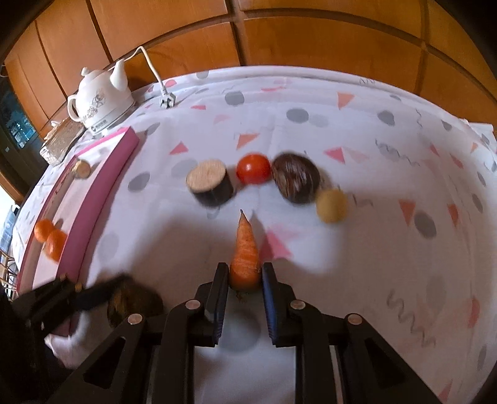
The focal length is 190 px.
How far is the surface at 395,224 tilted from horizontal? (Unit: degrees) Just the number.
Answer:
0
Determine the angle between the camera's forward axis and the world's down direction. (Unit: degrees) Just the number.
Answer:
37
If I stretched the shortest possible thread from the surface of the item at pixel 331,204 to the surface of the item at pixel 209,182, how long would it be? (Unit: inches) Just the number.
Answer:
2.7
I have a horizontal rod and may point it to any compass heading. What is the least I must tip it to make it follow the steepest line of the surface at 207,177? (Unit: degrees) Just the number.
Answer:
6
